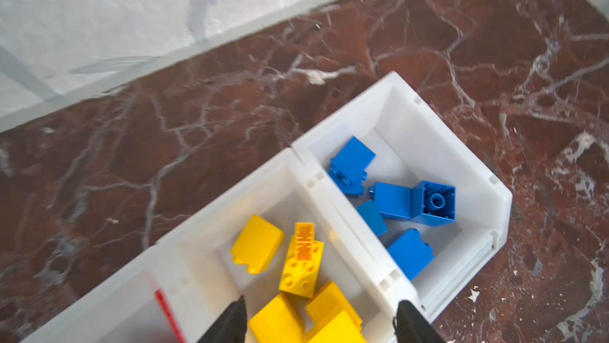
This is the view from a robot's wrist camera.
**i need the depth for the yellow legos at pixel (258, 243)
Roughly is fine.**
0.22 m.

**Is the blue legos at pixel (433, 204) further left than the gripper is?**
No.

**To grab the yellow legos at pixel (258, 243), do I steer left or right?**
Left.

**What's the approach-axis offset to the blue legos at pixel (433, 204) from the fingertips? Roughly is fine.**
0.13 m.

